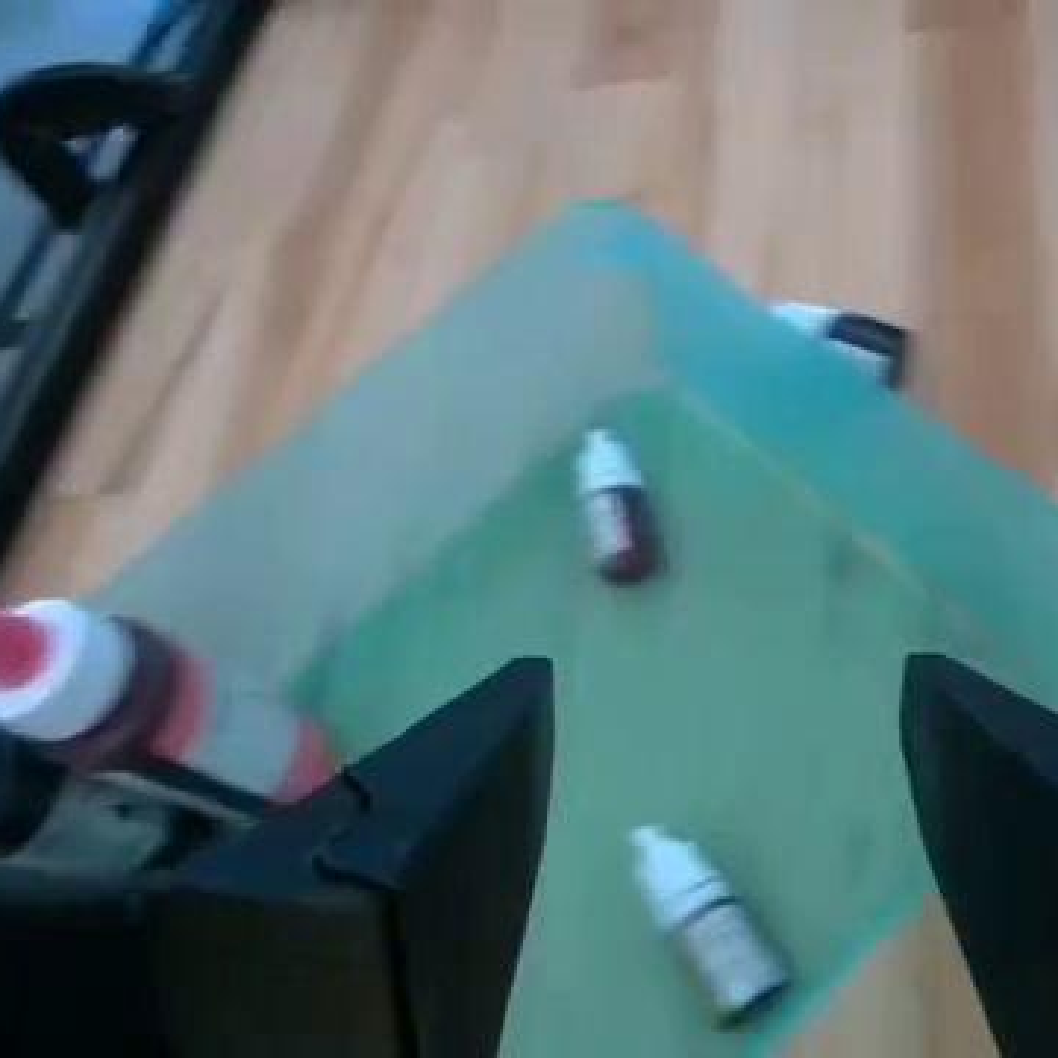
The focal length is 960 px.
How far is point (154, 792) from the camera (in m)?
0.224
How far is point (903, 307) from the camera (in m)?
0.299
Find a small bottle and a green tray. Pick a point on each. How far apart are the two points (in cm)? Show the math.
Small bottle: pixel (703, 912), depth: about 22.4 cm
Green tray: pixel (1038, 559), depth: about 19.8 cm
Gap in the image plane: about 10.8 cm
Depth gap = 22.4 - 19.8 = 2.6 cm
Total distance = sqrt(gap in the image plane^2 + depth gap^2) = sqrt(10.8^2 + 2.6^2) = 11.1 cm
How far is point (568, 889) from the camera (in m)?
0.242
